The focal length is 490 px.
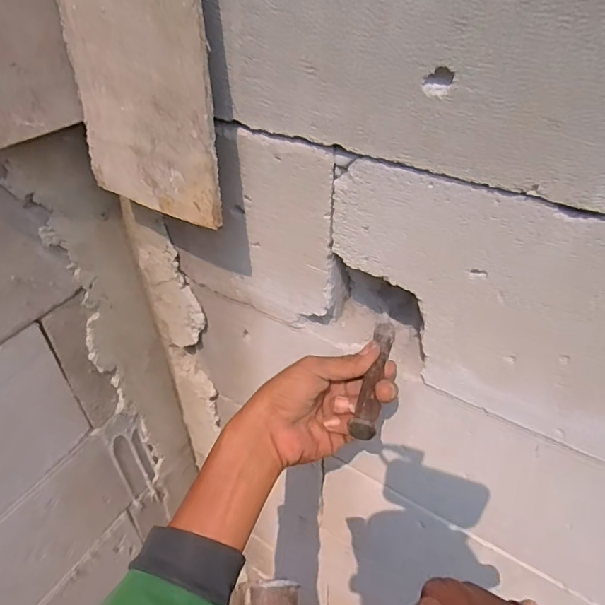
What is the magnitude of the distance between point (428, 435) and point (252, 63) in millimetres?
374

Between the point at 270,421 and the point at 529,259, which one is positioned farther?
the point at 270,421

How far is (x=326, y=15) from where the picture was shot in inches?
12.00

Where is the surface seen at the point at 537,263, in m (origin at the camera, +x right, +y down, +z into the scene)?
(0.156, -0.026, 0.323)

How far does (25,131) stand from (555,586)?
672 millimetres

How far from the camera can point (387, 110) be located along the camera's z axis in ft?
1.044

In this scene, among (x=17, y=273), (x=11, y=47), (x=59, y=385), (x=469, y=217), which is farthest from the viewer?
(x=59, y=385)

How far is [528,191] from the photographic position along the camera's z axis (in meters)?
0.298

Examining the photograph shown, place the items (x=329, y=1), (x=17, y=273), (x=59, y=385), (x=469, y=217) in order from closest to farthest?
(x=329, y=1) → (x=469, y=217) → (x=17, y=273) → (x=59, y=385)

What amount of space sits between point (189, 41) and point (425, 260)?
228mm

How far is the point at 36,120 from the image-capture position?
16.30 inches

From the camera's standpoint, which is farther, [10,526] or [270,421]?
[10,526]

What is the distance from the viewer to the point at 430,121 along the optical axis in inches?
12.04

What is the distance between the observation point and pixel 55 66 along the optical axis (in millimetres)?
412

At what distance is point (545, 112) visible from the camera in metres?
0.268

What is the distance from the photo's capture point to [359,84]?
0.318 m

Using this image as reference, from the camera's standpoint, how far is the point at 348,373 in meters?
0.429

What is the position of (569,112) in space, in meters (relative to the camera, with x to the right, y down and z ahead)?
(0.143, -0.102, 0.262)

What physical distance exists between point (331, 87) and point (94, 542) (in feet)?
2.337

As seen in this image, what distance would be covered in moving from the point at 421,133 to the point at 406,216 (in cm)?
6.4

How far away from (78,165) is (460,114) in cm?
36.7

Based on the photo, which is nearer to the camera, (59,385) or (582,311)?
(582,311)

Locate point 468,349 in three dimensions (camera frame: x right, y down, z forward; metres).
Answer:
(0.135, 0.038, 0.395)
